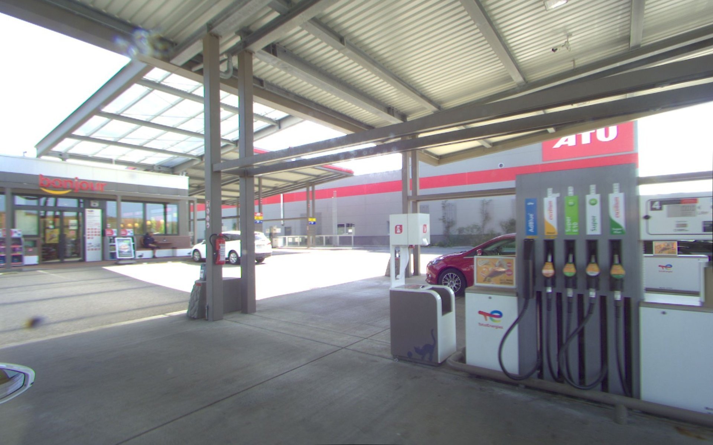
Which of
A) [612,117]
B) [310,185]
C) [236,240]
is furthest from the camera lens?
[310,185]

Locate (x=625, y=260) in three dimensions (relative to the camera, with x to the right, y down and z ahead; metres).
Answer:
(2.21, 0.25, 3.01)

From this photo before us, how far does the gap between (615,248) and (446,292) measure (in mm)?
5556

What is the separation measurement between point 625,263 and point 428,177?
100ft

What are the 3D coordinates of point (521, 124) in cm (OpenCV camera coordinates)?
(179, -109, 395)

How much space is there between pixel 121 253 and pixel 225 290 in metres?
12.4

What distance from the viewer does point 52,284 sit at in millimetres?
10476

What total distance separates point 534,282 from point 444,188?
29608 millimetres

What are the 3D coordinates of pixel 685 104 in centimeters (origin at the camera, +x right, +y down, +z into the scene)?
(289, -106, 320)

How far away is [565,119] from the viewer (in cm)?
372

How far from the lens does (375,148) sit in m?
5.06

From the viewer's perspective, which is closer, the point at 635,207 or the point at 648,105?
the point at 635,207

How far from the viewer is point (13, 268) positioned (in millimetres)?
13495

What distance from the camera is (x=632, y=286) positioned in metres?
2.99

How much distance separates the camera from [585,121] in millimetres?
3679

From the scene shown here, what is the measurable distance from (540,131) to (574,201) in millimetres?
1121

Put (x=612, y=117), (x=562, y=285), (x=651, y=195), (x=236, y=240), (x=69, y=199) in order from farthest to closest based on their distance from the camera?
(x=69, y=199) > (x=236, y=240) > (x=612, y=117) > (x=562, y=285) > (x=651, y=195)

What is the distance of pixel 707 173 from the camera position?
769 cm

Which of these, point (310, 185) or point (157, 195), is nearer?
point (157, 195)

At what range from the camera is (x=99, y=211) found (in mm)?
17247

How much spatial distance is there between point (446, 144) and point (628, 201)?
6.70ft

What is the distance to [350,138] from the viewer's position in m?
4.44

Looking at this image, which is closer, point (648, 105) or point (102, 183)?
point (648, 105)
